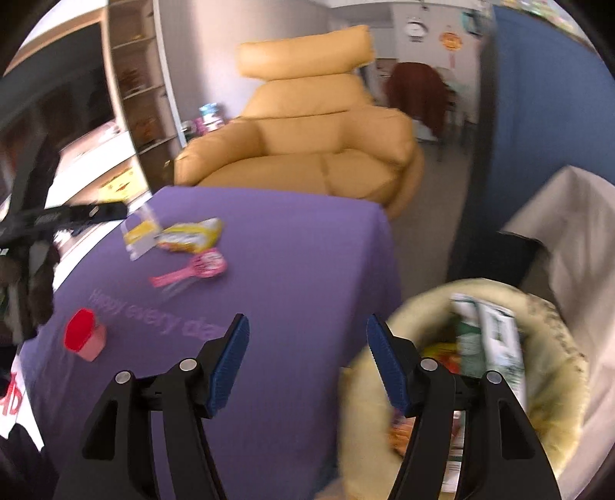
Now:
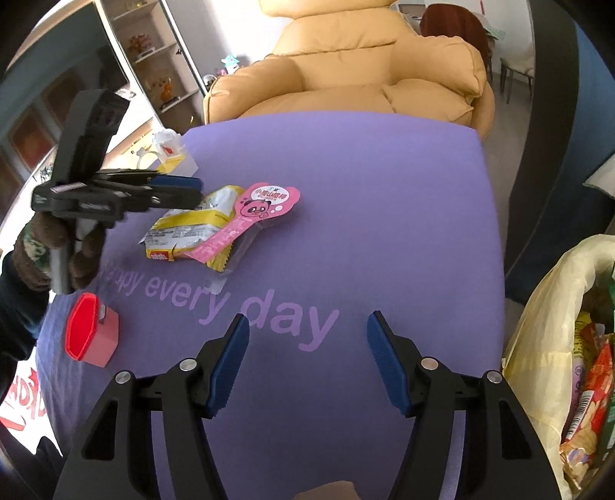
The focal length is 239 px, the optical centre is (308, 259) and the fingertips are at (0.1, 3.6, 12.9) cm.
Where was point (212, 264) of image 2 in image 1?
[171, 299]
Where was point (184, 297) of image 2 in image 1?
[154, 319]
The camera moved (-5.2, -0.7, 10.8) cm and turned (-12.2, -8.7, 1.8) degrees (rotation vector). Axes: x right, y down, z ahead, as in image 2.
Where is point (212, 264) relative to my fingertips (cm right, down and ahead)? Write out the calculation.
In image 1: (171, 299)
Lens distortion: too large to triangulate
Depth ≈ 15.1 cm
Right of the camera ≈ -6.4 cm
Down from the camera ≈ 0.4 cm
Offset = (right, down, depth) - fingertips = (-6.4, 0.4, 15.1) - (0.1, 3.6, 12.9) = (-6.5, -3.2, 2.2) cm
Between the fingers? no
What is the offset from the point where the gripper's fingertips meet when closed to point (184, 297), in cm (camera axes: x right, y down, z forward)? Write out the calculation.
In image 1: (154, 319)
Lens distortion: too large to triangulate
Depth ≈ 16.2 cm
Right of the camera ≈ -9.4 cm
Down from the camera ≈ 2.9 cm
Offset = (right, down, depth) - fingertips = (-9.4, 2.9, 16.2) - (0.1, 3.6, 12.9) = (-9.5, -0.7, 3.3) cm
Between the fingers? no
